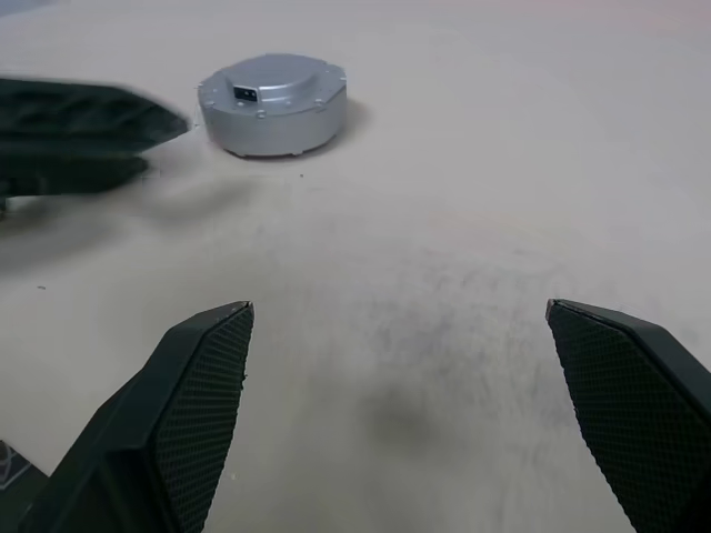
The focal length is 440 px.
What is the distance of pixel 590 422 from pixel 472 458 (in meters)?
0.059

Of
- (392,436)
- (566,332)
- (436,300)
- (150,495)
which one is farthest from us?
(436,300)

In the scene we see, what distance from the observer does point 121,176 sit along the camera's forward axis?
24.9cm

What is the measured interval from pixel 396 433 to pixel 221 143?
0.198 m

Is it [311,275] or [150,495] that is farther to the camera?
[311,275]

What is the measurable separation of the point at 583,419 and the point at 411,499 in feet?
0.197

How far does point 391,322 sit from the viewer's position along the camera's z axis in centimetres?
17.5

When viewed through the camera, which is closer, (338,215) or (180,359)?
(180,359)

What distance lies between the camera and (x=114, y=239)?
215 mm

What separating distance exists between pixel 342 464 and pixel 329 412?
0.064ft

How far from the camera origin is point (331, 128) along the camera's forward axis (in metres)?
0.262

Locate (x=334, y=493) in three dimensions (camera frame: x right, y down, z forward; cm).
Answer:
(-0.4, 6.4, 12.3)

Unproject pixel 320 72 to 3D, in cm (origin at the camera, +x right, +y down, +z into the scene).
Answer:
(-1.8, -11.8, 26.8)

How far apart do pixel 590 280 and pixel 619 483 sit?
0.412ft

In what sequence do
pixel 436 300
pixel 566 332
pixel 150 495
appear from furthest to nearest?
pixel 436 300, pixel 566 332, pixel 150 495

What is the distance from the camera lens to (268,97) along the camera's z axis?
24.4 cm

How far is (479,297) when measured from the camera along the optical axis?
18.2 centimetres

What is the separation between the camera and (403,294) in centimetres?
18.5

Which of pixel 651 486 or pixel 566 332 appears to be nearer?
pixel 651 486

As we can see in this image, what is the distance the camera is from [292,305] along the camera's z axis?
0.182 m

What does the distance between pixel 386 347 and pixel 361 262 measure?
0.149 feet

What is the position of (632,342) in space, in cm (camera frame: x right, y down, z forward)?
(4.8, 1.3, 7.4)

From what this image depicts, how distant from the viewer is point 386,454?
0.448 feet
